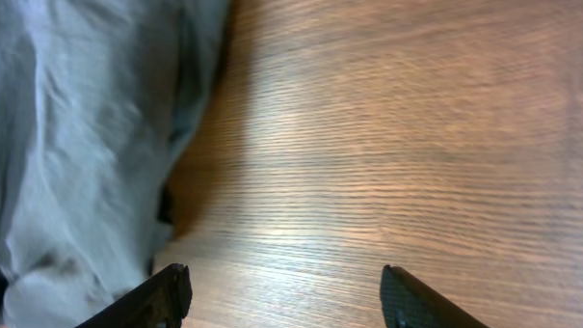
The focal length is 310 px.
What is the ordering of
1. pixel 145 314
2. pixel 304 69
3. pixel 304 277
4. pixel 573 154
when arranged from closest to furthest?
1. pixel 145 314
2. pixel 573 154
3. pixel 304 69
4. pixel 304 277

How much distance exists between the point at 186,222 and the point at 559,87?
0.742 feet

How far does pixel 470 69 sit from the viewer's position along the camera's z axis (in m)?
0.132

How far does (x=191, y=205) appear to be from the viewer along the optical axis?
226 mm

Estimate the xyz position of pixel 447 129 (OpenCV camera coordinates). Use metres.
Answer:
(0.071, -0.015, 0.142)

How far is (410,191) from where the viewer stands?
158 millimetres

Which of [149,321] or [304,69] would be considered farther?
[304,69]

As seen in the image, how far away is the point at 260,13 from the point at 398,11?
0.226 feet

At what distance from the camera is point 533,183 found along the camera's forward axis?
0.135m

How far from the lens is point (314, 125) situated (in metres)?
0.168

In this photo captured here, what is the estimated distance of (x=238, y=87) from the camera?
0.594 feet

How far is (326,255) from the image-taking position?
7.47 inches

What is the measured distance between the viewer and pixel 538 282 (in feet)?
0.476

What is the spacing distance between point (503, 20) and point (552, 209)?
3.22 inches

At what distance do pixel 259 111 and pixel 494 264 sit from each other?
0.143 m

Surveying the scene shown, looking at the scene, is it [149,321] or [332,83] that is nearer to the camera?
[149,321]

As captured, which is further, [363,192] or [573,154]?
[363,192]

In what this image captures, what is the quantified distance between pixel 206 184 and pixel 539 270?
0.618 ft

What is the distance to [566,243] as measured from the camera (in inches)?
5.36

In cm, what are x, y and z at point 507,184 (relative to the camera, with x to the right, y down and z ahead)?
(9.5, 0.9, 13.9)

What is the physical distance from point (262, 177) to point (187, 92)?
6.7 cm

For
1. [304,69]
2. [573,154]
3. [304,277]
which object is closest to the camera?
[573,154]

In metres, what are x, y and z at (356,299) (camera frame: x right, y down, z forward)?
(0.039, 0.082, 0.190)
